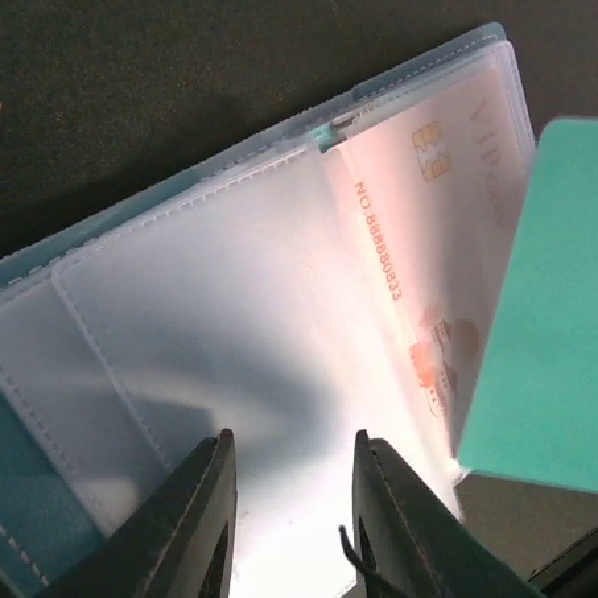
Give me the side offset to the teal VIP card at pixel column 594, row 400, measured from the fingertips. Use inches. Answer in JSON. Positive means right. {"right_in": 2.5}
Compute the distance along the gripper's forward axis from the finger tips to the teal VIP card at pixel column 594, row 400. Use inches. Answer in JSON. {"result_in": 0.7}
